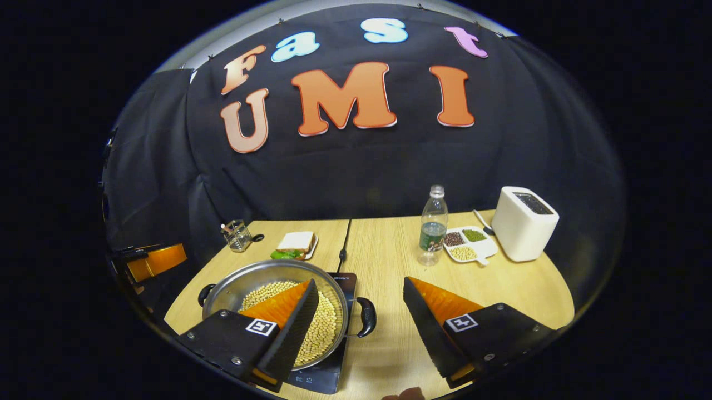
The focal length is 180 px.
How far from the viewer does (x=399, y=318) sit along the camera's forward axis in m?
0.27

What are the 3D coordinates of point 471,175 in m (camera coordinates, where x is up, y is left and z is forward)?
(0.132, -0.457, 0.595)

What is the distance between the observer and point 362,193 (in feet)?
2.24

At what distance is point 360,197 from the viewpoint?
692 millimetres

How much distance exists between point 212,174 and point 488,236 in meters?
1.10

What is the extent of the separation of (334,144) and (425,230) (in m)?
0.45

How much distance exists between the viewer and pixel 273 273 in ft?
0.99

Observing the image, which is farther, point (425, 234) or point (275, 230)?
point (275, 230)

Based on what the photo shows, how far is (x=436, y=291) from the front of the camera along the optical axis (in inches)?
4.16

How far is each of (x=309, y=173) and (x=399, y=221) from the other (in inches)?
15.50

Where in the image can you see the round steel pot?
[324,326]

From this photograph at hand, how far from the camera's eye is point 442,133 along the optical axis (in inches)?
21.28

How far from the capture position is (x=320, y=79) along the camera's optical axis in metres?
0.47

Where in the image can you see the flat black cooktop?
(326, 372)

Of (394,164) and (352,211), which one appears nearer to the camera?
(394,164)

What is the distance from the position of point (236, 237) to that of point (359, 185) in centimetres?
49.1

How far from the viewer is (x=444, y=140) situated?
21.81 inches

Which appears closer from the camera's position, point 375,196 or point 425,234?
point 425,234

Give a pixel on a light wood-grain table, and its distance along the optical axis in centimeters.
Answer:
[389,250], 48.4 centimeters

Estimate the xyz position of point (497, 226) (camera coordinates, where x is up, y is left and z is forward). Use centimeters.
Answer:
(-8.0, -43.7, 42.3)
